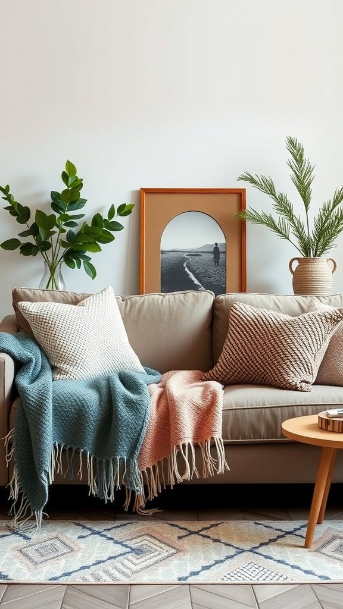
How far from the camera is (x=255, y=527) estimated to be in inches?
85.7

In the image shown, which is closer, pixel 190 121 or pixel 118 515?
pixel 118 515

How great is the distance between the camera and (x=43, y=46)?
379 cm

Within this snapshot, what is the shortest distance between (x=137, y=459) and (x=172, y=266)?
1783mm

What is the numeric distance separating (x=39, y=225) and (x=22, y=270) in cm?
38

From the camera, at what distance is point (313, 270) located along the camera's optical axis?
351 cm

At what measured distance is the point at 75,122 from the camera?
3805 mm

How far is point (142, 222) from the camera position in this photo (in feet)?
12.5

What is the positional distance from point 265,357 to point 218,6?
2.37 m

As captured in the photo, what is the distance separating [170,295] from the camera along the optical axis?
300cm

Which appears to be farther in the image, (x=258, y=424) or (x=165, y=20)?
(x=165, y=20)

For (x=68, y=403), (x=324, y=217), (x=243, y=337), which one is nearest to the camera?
(x=68, y=403)

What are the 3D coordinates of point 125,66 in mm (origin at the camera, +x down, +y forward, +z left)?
(-1458, 3811, 279)

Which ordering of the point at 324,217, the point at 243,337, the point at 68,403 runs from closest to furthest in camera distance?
the point at 68,403 < the point at 243,337 < the point at 324,217

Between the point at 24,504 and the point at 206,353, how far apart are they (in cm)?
107

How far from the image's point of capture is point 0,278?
3.82 meters

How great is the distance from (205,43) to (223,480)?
2723 millimetres

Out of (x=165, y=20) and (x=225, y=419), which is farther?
(x=165, y=20)

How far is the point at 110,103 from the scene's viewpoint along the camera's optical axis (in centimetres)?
381

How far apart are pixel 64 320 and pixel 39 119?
5.68 ft

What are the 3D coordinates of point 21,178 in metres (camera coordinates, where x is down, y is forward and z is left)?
(-0.77, 3.80, 0.92)

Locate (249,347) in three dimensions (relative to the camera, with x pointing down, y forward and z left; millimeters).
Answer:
(182, 2662, -333)

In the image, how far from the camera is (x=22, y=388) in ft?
7.43
